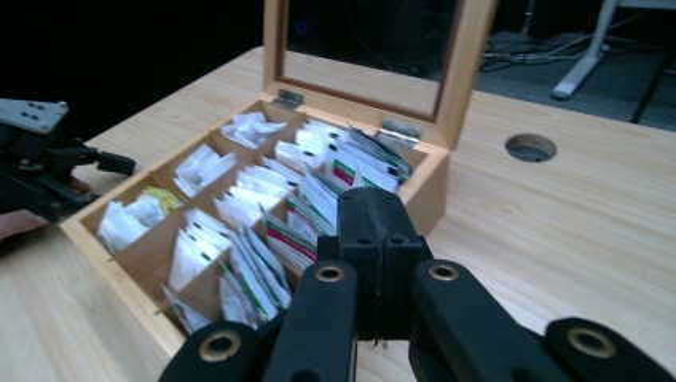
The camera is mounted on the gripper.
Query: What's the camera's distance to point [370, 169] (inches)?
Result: 9.9 in
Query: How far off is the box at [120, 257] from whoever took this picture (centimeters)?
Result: 25.0 cm
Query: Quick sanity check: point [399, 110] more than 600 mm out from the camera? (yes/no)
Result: No
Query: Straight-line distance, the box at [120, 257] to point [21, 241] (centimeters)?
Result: 25.0 cm
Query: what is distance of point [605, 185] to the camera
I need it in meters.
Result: 0.320 m
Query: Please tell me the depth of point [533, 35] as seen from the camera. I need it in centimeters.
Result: 192.8 cm
